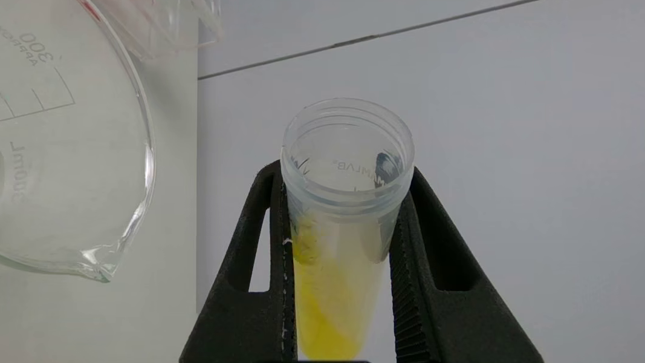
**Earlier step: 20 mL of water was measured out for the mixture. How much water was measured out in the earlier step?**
20 mL

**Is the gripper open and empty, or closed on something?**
Closed on something

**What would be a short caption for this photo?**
Gripper holding a tube near a glass beaker

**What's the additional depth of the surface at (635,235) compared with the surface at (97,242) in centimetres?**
20 cm

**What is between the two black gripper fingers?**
A clear plastic tube with yellow contents

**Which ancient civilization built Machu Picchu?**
The Inca

